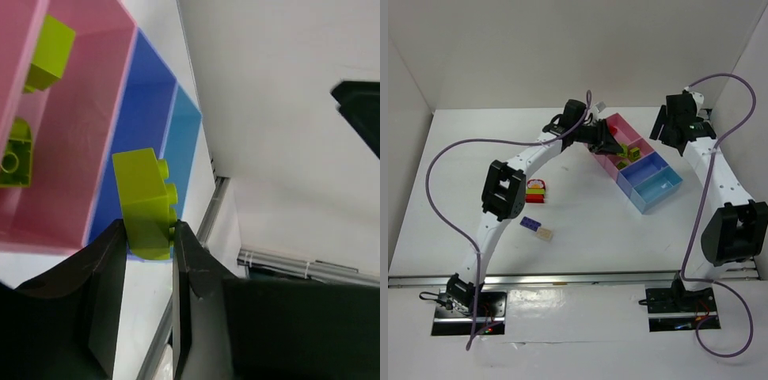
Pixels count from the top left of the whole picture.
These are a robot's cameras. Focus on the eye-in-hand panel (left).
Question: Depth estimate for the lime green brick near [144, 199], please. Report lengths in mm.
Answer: 126mm.

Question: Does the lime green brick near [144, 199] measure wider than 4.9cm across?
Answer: No.

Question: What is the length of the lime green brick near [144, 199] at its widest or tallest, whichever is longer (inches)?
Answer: 2.1in.

